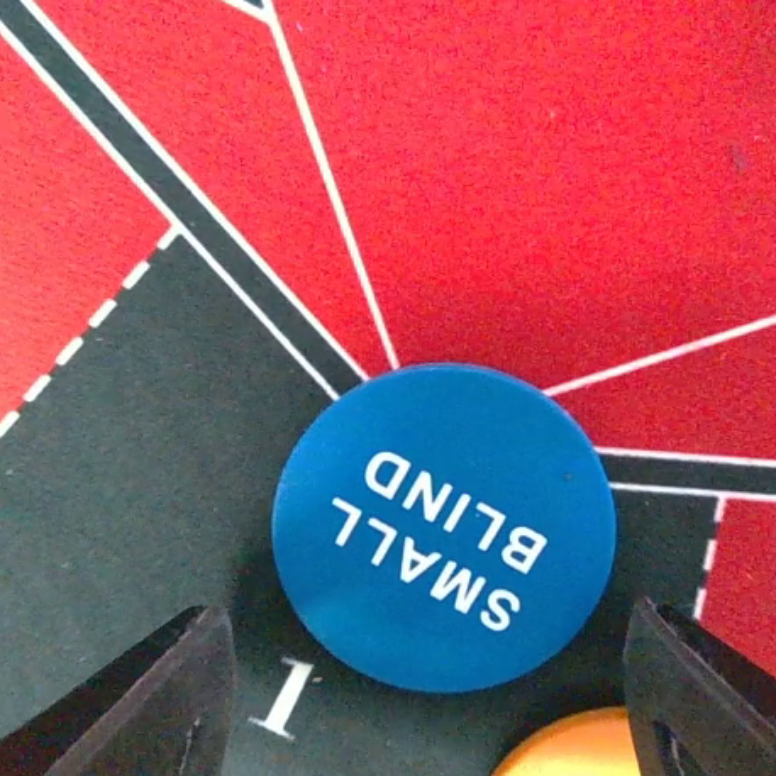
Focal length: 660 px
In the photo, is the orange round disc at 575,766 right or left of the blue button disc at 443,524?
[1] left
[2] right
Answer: 2
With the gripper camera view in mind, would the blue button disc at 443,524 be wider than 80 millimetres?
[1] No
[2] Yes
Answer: 1
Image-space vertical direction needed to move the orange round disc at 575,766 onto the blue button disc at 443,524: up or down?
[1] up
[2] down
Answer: 1
